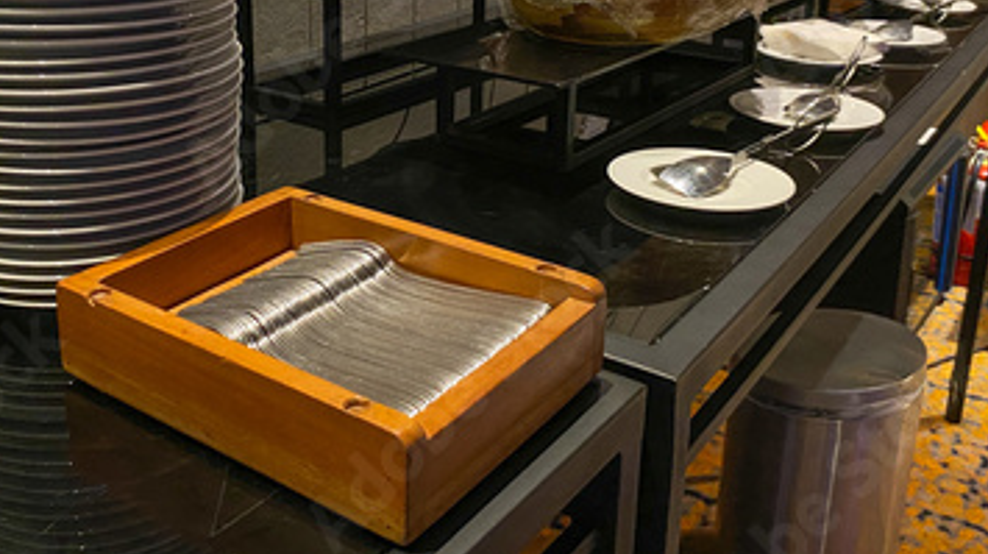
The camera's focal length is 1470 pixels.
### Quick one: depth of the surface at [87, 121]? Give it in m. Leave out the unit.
1.02

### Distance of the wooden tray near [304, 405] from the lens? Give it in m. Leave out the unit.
0.87

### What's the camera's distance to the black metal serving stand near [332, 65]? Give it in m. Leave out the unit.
1.43

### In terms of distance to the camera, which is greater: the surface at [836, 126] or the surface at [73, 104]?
surface at [836, 126]

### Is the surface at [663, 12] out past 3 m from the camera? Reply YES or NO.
NO.

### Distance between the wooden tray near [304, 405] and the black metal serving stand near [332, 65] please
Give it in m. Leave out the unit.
0.60

